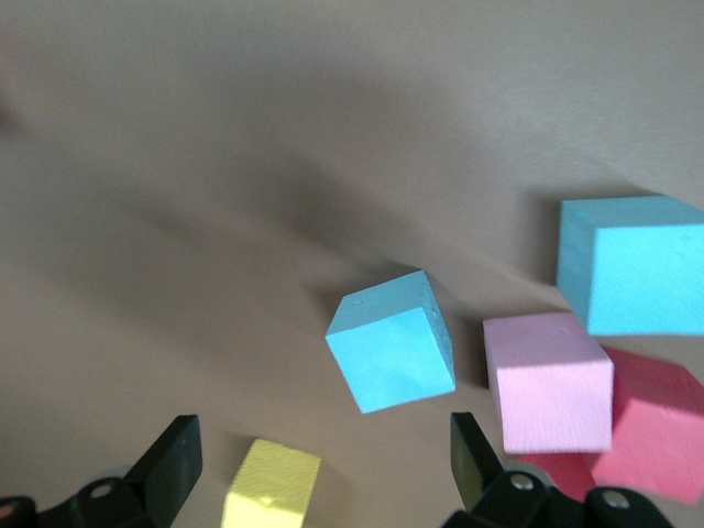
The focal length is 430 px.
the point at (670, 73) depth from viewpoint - 229 millimeters
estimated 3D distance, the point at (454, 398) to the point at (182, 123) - 276 millimeters
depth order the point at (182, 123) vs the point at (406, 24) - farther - the point at (182, 123)
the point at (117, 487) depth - 104 millimeters
